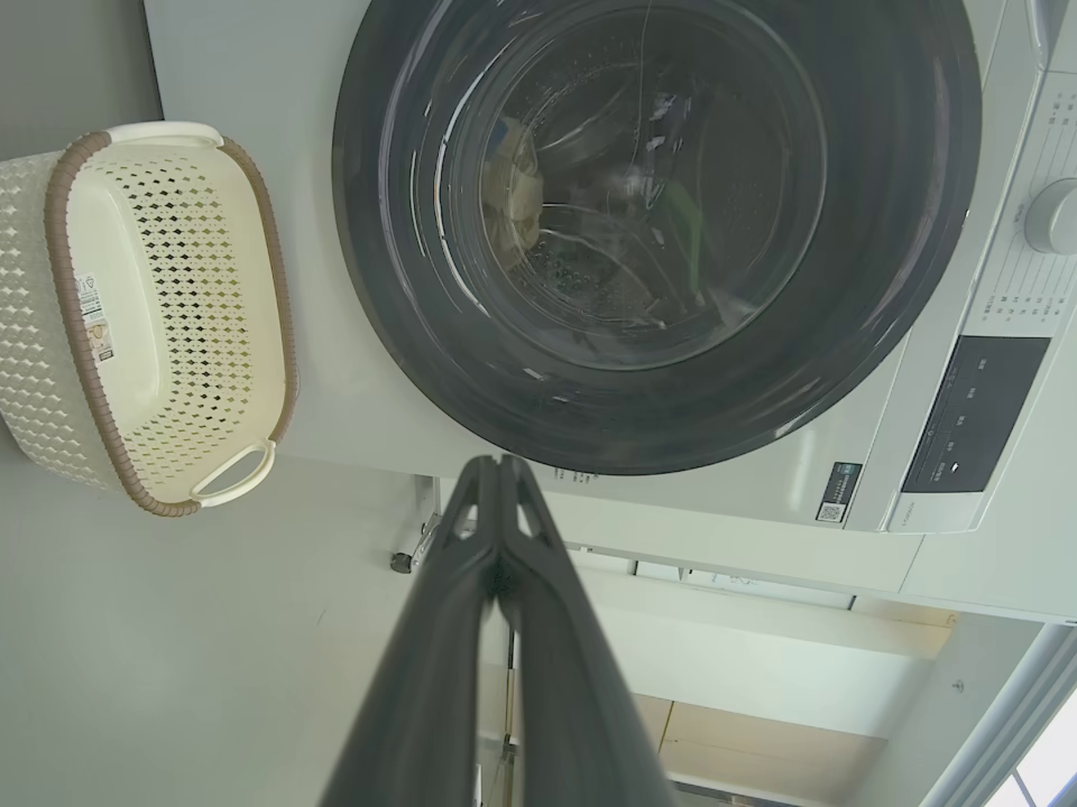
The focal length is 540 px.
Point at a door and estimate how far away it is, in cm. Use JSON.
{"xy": [404, 335], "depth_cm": 47.0}
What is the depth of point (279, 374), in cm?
53.6
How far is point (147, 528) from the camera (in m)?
0.566
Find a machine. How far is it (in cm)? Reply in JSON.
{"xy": [337, 380], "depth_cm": 55.1}
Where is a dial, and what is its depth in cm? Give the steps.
Position in the image: (1066, 214)
Opposite edges: (1061, 254), (1075, 177)
Size in pixels = √((1075 - 1061)² + (254 - 177)²) = 78 px
Actual size ≈ 5.5 cm
Distance from the camera = focal length · actual size / size in pixels = 540 · 5.5 / 78 = 38.1 cm
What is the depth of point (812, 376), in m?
0.420
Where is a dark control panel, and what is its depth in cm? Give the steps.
Position in the image: (976, 415)
Opposite edges: (943, 493), (1005, 338)
Size in pixels = √((1005 - 943)² + (493 - 338)²) = 167 px
Actual size ≈ 14.4 cm
Distance from the camera = focal length · actual size / size in pixels = 540 · 14.4 / 167 = 46.6 cm
